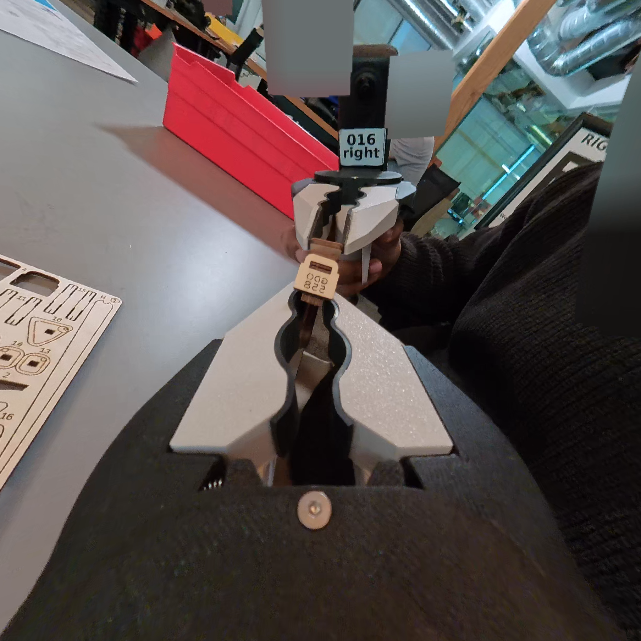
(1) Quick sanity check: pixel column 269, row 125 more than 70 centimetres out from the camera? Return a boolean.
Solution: False
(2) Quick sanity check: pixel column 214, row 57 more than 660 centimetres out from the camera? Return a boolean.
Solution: False
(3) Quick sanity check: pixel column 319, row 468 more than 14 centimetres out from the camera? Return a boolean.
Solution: True
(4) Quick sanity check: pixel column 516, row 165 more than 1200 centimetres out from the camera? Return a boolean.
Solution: False
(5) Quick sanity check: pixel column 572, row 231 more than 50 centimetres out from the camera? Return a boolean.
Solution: False
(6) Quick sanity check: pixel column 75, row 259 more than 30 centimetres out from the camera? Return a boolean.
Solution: False
